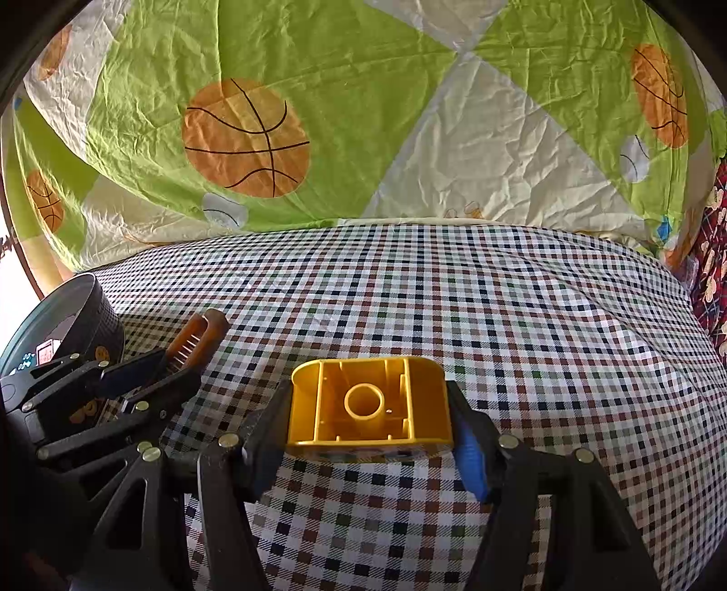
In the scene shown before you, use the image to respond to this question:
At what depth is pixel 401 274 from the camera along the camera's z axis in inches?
9.70

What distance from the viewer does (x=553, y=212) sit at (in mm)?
269

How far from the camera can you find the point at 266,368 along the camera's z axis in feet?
0.59

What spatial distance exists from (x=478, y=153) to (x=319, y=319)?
238mm

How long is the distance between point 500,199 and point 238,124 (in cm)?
30.8

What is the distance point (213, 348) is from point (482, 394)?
6.61 inches

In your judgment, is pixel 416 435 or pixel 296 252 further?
pixel 296 252

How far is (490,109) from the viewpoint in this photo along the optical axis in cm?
20.8

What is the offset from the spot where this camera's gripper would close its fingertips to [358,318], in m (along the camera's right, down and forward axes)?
(-0.007, -0.033, 0.081)

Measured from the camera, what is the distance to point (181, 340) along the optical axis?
0.15 m

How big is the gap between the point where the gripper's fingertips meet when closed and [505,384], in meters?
0.09

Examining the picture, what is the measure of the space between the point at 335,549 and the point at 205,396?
0.423ft

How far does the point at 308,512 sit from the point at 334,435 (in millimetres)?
66

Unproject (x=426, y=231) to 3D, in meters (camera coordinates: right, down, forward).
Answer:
(0.068, -0.093, 0.305)

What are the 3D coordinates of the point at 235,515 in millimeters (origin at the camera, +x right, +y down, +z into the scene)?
(-30, 45, 45)

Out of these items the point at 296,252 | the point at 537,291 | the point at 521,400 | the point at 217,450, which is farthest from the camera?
the point at 296,252

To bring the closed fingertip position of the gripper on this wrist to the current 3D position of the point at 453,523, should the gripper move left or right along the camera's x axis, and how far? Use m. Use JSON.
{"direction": "right", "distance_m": 0.040}

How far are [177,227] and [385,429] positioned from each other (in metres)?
0.42

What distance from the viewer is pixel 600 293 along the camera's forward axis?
20.5 cm

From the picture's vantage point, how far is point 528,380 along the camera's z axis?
0.16m

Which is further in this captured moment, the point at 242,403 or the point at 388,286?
the point at 388,286

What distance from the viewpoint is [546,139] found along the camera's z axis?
0.21 meters

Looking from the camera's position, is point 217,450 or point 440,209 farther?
point 440,209

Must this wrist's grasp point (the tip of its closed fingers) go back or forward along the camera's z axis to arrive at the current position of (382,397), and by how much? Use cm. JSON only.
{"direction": "back", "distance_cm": 4.2}

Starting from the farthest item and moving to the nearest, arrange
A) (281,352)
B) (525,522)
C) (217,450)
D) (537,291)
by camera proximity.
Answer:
1. (537,291)
2. (281,352)
3. (217,450)
4. (525,522)

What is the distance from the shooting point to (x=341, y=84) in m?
0.20

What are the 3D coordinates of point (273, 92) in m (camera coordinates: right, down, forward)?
(-0.094, -0.222, 0.204)
